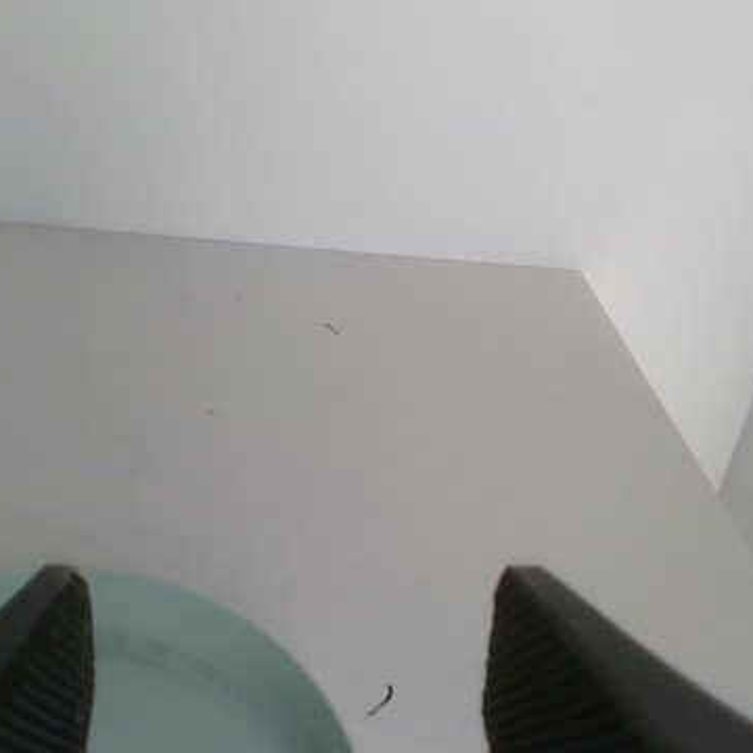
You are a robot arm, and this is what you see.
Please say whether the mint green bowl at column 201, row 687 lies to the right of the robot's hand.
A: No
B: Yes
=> A
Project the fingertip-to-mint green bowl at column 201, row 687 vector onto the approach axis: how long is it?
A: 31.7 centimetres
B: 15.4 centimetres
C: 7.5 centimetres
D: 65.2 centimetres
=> B
